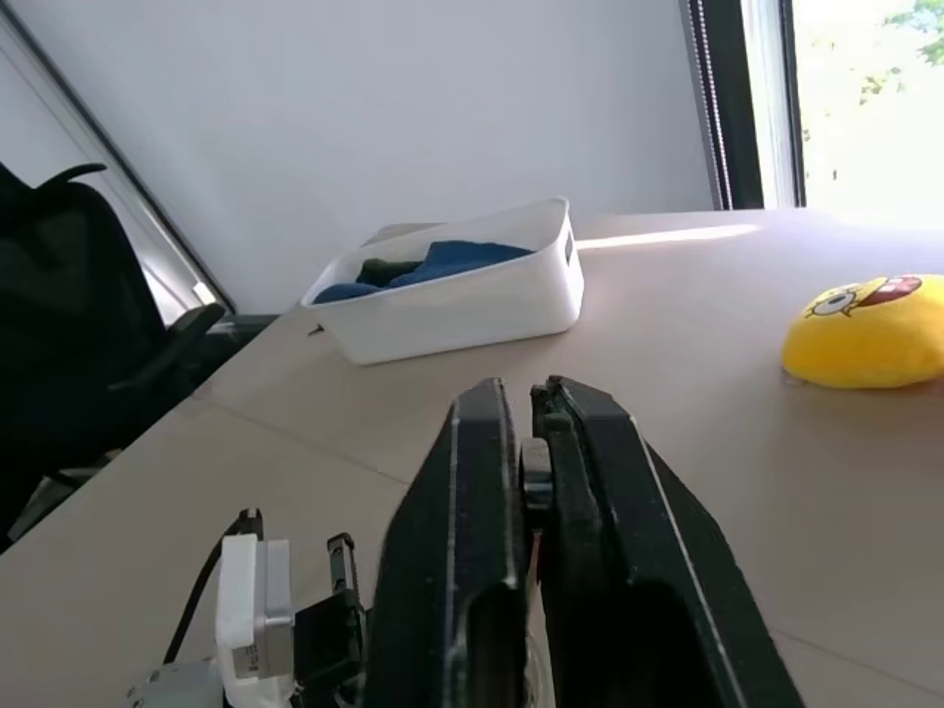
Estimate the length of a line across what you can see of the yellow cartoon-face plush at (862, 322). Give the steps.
True size ≈ 6.2 cm
Edge pixels: (862, 283), (862, 388)
Apparent size = 388 − 283 = 105 px
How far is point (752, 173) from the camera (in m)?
0.647
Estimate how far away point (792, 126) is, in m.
0.688
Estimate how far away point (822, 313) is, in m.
0.342
